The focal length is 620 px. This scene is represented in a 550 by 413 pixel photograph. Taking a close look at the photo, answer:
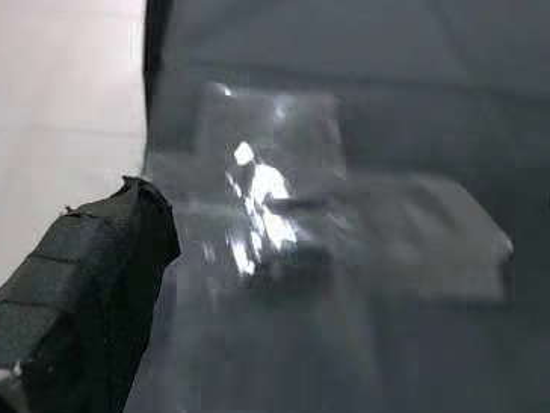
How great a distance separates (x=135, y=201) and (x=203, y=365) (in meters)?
0.080

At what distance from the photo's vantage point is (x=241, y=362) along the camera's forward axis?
16.3 cm

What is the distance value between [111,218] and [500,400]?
0.120 metres

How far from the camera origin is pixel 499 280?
0.624ft

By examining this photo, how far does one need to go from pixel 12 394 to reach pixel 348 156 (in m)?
0.176

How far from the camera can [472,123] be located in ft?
0.830

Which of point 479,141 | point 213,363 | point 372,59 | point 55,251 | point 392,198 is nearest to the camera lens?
point 55,251

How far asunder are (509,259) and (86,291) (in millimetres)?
157

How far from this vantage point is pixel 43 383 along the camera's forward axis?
0.066m

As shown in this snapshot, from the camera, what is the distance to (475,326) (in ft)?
0.582

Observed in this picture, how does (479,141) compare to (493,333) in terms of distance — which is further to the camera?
(479,141)

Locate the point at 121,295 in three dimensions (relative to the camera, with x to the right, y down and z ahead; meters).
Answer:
(-0.020, 0.011, 0.084)

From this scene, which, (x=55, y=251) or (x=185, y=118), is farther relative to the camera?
(x=185, y=118)

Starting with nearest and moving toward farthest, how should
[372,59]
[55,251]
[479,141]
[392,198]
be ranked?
[55,251], [392,198], [479,141], [372,59]

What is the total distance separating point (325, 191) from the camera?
0.212 metres

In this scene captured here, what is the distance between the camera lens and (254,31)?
290 mm

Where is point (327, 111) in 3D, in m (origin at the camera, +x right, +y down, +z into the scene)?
(0.021, -0.039, 0.248)

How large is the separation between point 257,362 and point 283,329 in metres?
0.012

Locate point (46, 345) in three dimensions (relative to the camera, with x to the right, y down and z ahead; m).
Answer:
(-0.023, 0.014, 0.066)

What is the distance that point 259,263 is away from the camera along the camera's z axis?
18.6 centimetres

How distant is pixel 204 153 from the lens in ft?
0.723

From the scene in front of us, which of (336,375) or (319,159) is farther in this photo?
(319,159)

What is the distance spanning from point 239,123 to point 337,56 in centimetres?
7.3
